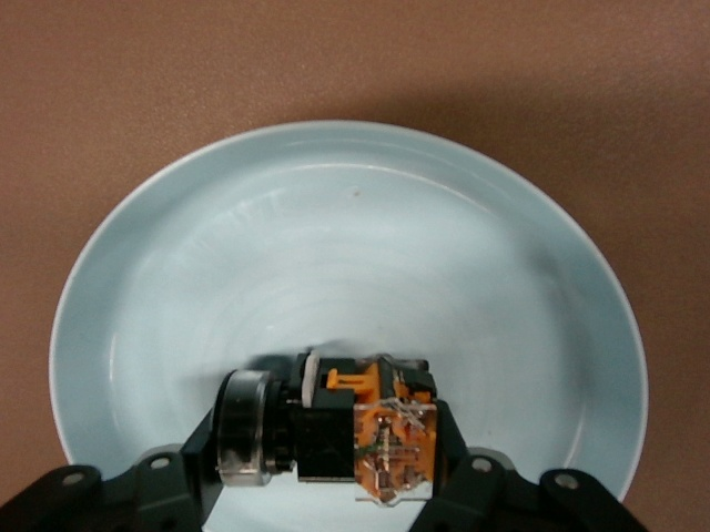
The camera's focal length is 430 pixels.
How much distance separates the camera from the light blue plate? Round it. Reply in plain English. The light blue plate has a depth from the camera of 5 inches.
